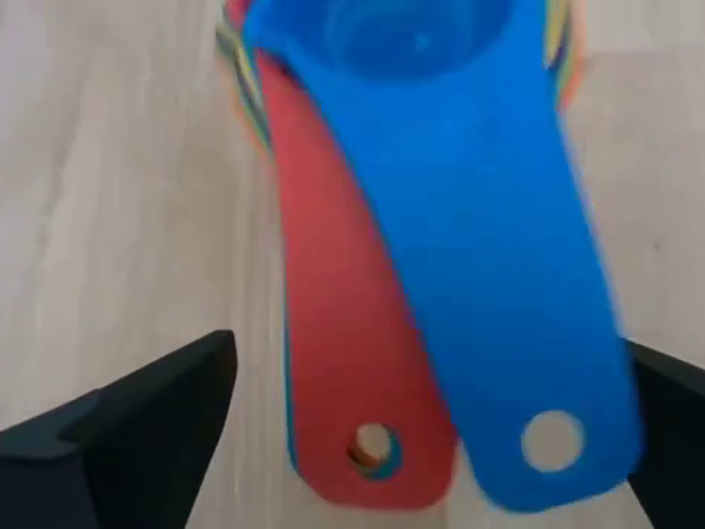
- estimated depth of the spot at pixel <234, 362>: 10.7 cm.
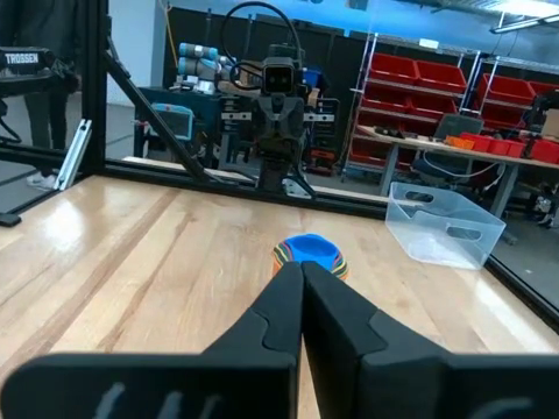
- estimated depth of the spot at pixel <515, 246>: 313.7 cm.
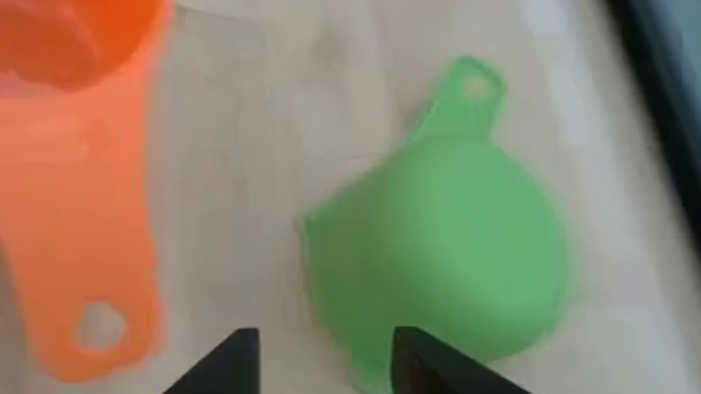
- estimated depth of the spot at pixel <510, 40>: 30.7 cm.
